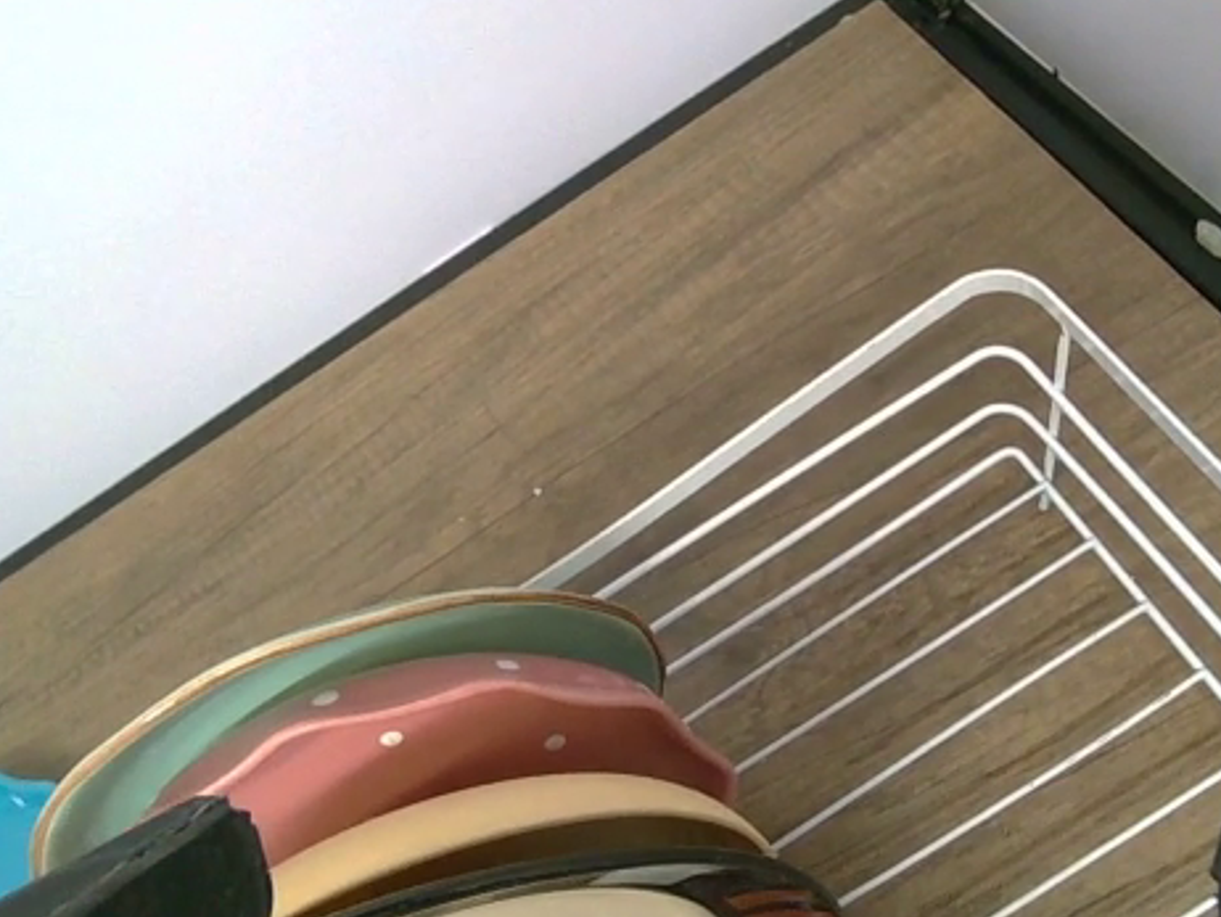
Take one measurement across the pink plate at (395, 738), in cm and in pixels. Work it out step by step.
True size ≈ 13.6 cm
Opposite edges: (167, 786), (675, 717)
Size in the image = √((675 - 167)² + (786 - 717)²) = 513 px
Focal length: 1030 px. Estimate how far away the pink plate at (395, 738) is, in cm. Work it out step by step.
Distance = focal length × true size / size in the image = 1030 × 13.6 / 513 = 27.3 cm
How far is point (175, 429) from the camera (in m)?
0.641
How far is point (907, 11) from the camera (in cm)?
60.0
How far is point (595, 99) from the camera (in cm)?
60.4
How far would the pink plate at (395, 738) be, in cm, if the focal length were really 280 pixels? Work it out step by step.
Distance = focal length × true size / size in the image = 280 × 13.6 / 513 = 7.4 cm
